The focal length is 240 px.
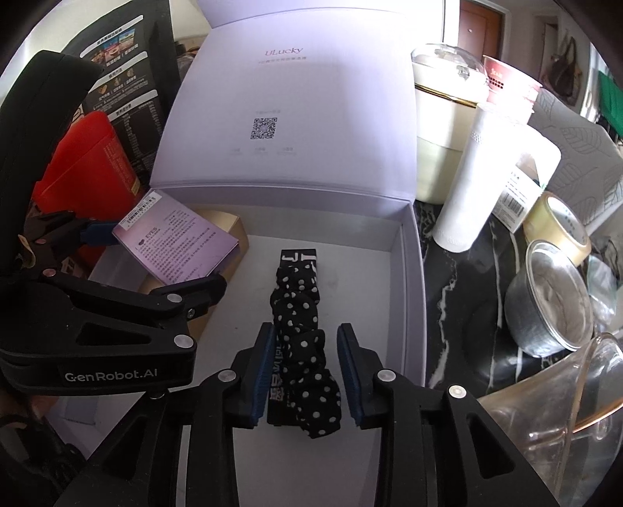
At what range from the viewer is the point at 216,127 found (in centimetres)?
16.3

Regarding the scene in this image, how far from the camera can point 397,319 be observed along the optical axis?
0.135 metres

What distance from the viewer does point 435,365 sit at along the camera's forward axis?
13.8 centimetres

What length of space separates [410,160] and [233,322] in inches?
6.55

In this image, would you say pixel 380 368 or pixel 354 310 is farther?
pixel 354 310

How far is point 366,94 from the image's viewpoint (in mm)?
140

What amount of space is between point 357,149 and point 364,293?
101mm

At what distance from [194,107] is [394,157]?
0.585 feet

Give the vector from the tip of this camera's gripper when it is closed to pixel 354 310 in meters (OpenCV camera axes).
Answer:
(0.032, -0.006, 0.033)

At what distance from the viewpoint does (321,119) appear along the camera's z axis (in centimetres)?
14.8

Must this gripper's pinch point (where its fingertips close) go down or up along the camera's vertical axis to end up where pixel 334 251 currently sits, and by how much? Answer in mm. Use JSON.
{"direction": "up", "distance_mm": 48}

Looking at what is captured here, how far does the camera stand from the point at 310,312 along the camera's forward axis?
4.77 inches

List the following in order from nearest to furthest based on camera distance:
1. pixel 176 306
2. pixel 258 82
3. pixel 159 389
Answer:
pixel 159 389, pixel 176 306, pixel 258 82

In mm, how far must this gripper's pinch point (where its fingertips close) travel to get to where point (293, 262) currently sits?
53

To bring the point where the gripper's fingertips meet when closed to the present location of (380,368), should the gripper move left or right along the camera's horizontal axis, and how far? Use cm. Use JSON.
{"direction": "right", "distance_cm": 2.7}

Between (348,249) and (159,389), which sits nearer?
(159,389)

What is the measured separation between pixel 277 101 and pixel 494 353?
0.846 feet

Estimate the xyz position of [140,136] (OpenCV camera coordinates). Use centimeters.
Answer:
(-17.6, -13.8, 18.2)

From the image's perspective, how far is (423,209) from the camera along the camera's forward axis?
0.222 meters

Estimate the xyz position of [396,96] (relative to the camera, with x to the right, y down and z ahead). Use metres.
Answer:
(0.067, -0.125, 0.136)

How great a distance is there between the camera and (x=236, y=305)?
0.554 feet

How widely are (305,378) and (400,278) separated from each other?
8.7 centimetres

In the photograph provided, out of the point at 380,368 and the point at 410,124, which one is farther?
the point at 410,124

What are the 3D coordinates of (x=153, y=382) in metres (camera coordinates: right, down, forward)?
(-0.053, 0.040, 0.063)

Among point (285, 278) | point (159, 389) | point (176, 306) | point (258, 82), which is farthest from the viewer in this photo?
point (258, 82)

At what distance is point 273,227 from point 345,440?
0.537 ft

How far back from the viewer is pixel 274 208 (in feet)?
0.574
